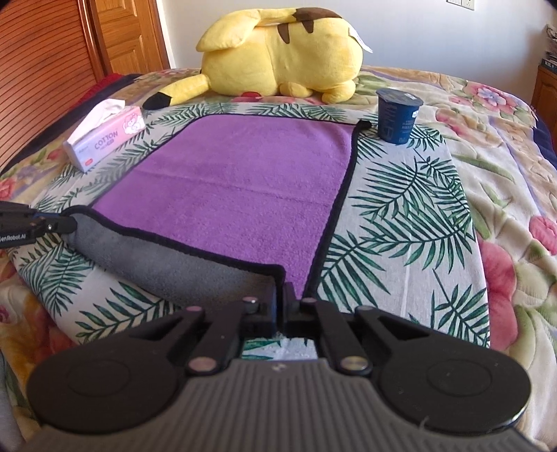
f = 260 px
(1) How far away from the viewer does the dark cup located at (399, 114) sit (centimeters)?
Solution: Approximately 28.7 cm
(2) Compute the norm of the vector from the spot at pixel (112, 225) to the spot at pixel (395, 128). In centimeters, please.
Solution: Approximately 36.0 cm
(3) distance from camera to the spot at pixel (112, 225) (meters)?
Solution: Approximately 0.221 m
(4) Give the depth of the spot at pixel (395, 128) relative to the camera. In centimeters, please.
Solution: Approximately 30.4 cm
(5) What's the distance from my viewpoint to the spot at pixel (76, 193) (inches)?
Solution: Approximately 12.0 in
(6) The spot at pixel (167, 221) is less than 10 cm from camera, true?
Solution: No
